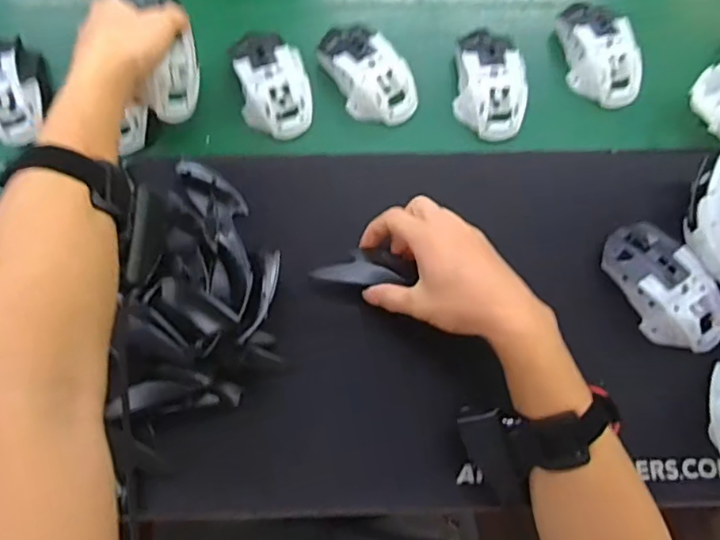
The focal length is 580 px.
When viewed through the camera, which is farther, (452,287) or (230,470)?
(230,470)

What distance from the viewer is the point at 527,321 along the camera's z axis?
1.268 ft

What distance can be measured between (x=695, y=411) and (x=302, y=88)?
438 millimetres

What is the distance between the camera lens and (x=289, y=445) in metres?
0.48

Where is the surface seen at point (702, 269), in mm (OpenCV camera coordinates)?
(277, 0, 466)

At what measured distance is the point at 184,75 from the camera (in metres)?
0.51

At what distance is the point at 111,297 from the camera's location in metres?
0.33

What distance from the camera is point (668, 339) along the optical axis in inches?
18.41

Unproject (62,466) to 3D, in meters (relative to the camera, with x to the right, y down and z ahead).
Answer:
(-0.131, 0.087, 0.257)

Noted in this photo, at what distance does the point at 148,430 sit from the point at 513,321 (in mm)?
282

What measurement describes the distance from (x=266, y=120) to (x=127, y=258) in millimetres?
209

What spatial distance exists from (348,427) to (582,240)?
274 mm

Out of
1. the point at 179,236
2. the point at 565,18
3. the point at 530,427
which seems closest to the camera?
the point at 530,427

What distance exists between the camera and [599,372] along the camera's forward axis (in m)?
0.53

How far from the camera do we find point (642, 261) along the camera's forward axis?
18.29 inches

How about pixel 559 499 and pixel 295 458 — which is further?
pixel 295 458

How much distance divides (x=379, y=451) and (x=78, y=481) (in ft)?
0.96

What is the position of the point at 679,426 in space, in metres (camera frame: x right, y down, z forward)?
(0.261, 0.128, 0.472)

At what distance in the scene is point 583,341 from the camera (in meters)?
0.54

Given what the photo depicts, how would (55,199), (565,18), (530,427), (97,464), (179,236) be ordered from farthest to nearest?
(565,18) > (179,236) > (530,427) > (55,199) > (97,464)

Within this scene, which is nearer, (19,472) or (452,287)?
(19,472)

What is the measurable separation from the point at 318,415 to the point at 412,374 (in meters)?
0.09

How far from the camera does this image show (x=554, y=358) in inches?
15.47
